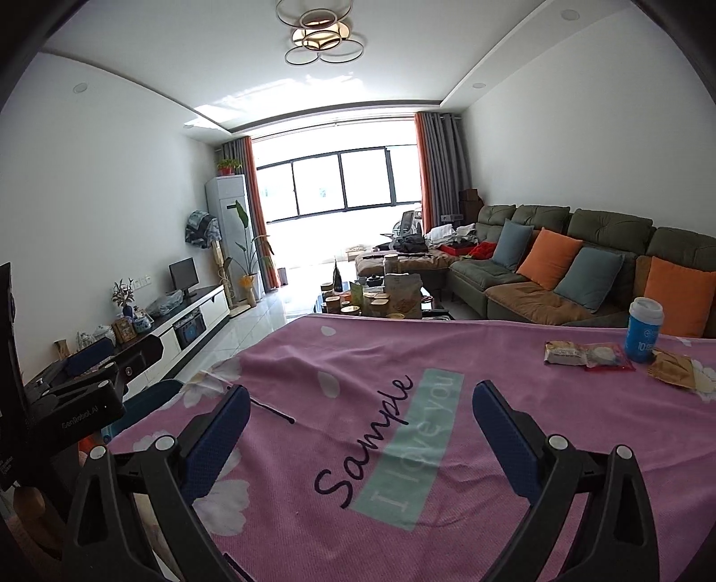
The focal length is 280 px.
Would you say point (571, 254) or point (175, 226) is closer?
point (571, 254)

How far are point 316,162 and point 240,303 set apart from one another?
3.001 meters

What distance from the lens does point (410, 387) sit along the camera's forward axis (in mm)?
284

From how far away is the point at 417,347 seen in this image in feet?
1.169

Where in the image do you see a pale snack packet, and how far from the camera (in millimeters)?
(563, 353), 264 millimeters

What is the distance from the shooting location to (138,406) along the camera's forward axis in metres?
0.370

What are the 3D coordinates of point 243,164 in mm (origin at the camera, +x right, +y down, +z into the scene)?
(-1607, -1992, 3133)

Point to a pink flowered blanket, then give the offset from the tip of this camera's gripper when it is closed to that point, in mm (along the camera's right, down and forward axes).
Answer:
[367,358], offset (7, 25, 217)

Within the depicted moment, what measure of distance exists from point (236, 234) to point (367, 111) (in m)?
2.333

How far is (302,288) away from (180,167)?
2.284 m

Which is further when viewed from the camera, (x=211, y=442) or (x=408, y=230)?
(x=408, y=230)

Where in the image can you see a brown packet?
(674, 370)

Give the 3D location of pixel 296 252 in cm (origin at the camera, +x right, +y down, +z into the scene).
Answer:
(-116.8, -103.9, 480.1)

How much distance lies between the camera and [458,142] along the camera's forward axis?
10.260 ft

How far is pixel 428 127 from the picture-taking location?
3055mm

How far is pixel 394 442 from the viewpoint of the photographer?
8.35 inches

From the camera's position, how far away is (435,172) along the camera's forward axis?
327.5 cm

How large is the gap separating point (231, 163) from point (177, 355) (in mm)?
2539

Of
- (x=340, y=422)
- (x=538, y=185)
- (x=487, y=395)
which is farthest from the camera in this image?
(x=538, y=185)

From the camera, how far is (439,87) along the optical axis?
91.24 inches
